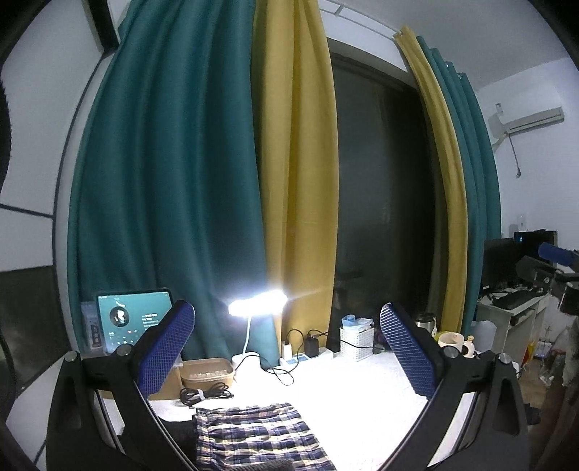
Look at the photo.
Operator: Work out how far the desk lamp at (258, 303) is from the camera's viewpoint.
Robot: 52.6 centimeters or so.
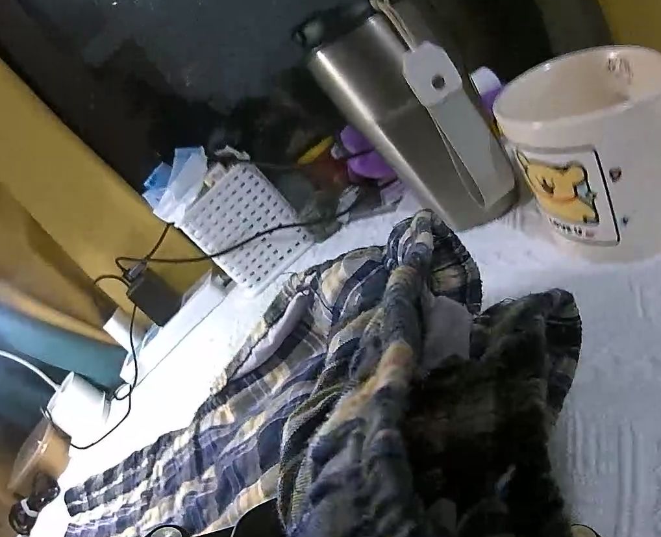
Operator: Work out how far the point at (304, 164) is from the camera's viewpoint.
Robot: 45.4 centimeters or so.
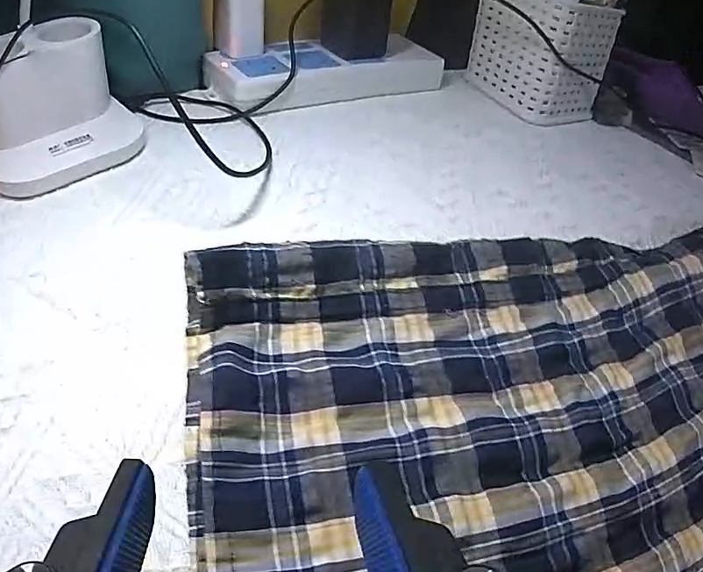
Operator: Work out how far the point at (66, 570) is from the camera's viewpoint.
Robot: 6.8 centimeters or so.
